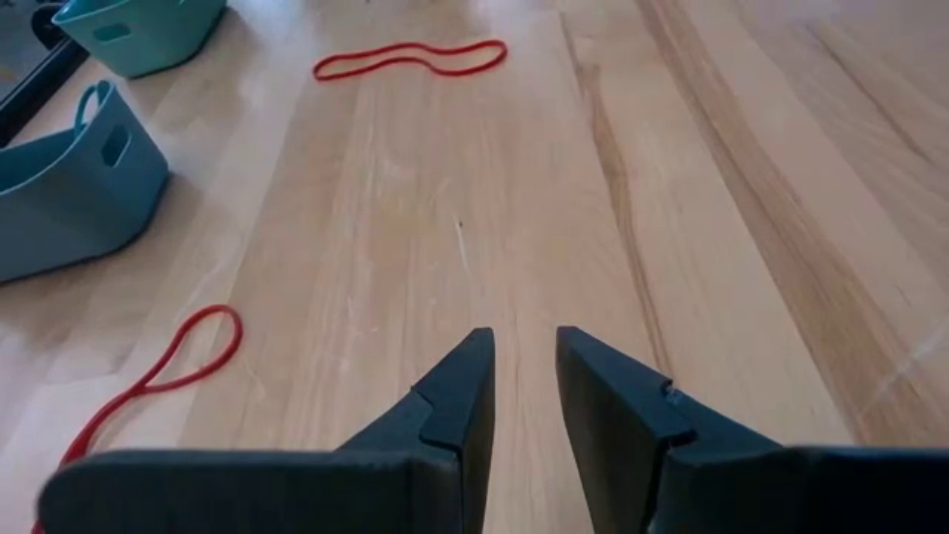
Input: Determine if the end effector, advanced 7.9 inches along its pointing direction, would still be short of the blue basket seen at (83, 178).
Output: no
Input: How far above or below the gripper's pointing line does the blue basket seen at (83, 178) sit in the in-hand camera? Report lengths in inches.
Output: up: 0.7 inches
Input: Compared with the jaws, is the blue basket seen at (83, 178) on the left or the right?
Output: left
